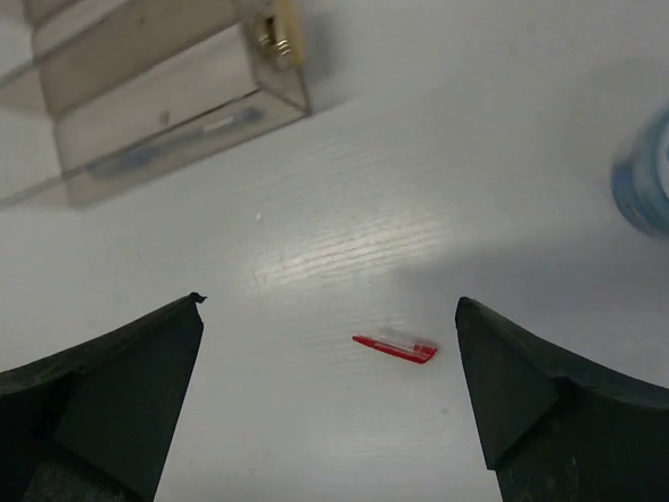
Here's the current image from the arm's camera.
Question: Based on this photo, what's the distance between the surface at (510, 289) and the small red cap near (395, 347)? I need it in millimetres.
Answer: 75 mm

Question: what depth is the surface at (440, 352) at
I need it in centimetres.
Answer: 25.8 cm

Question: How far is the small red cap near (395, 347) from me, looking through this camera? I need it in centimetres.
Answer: 26.8 cm

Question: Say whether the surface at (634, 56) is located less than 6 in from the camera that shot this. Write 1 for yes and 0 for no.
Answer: 0

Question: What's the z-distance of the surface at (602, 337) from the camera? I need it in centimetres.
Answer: 22.7 cm

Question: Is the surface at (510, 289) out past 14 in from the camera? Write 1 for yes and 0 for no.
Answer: 0

